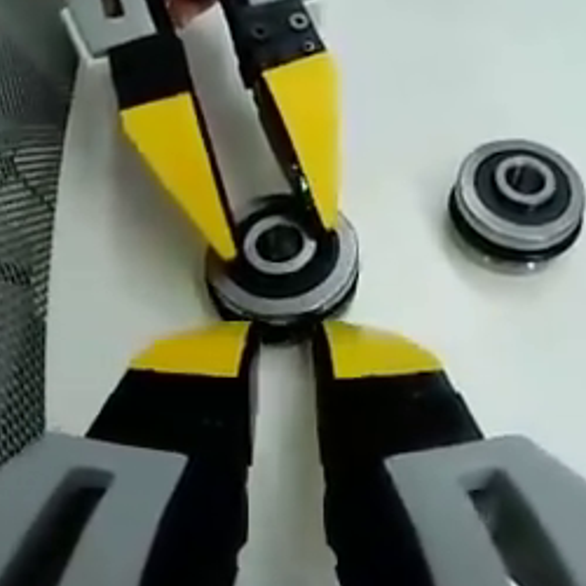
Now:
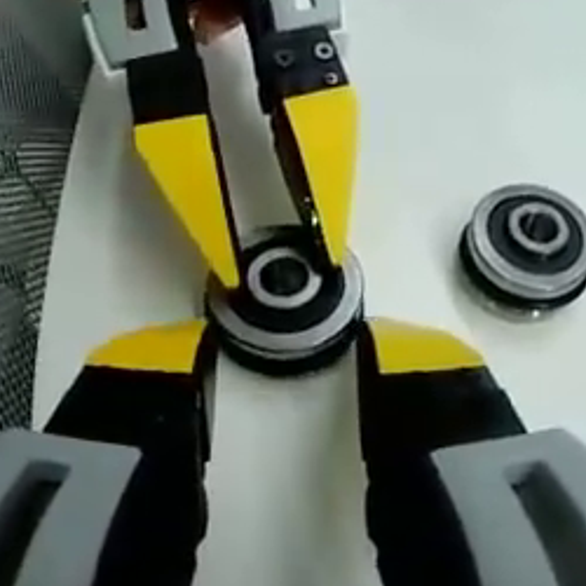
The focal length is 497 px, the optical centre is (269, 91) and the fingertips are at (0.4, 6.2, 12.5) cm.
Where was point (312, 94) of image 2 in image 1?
[291, 64]
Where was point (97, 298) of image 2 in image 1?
[100, 286]
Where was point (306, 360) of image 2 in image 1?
[305, 324]
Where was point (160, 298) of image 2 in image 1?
[162, 279]
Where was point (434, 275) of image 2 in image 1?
[426, 233]
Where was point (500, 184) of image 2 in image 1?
[485, 139]
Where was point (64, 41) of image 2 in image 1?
[50, 40]
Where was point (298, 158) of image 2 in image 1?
[283, 128]
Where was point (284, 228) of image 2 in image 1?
[276, 197]
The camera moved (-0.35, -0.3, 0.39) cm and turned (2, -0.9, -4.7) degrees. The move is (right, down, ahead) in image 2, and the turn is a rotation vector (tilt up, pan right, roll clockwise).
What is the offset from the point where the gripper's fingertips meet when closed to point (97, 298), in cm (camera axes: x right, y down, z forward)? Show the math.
Match in image 1: (100, 286)
Lens distortion: too large to triangulate
Depth by eye ≈ 14.0 cm
Right of the camera ≈ -5.4 cm
Down from the camera ≈ 6.5 cm
From the fingertips = (right, down, depth) − fingertips = (-5.4, 6.5, 14.0) − (0.4, 6.2, 12.5) = (-5.8, 0.3, 1.5) cm
Between the fingers? no
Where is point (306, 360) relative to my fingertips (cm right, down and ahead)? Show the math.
Match in image 1: (305, 324)
Lens distortion: too large to triangulate
Depth by eye ≈ 11.2 cm
Right of the camera ≈ 0.9 cm
Down from the camera ≈ 6.8 cm
From the fingertips = (right, down, depth) − fingertips = (0.9, 6.8, 11.2) − (0.4, 6.2, 12.5) = (0.5, 0.6, -1.3) cm
Between the fingers? yes
